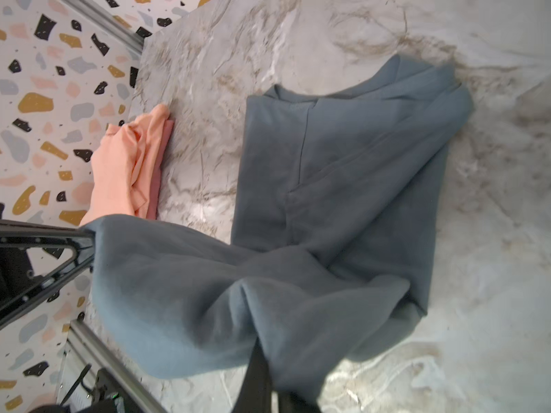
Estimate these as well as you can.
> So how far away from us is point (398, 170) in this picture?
About 21.9 cm.
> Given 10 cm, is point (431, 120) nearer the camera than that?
No.
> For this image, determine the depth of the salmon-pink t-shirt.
About 41.4 cm.
